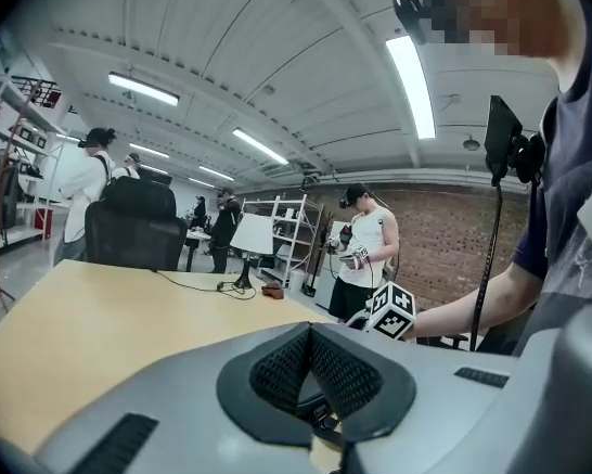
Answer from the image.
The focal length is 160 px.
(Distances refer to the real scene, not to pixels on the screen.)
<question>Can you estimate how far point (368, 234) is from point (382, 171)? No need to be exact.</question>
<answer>Close to 223 cm.</answer>
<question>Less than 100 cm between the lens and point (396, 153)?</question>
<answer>No.</answer>
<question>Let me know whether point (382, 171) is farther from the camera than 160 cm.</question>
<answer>Yes.</answer>
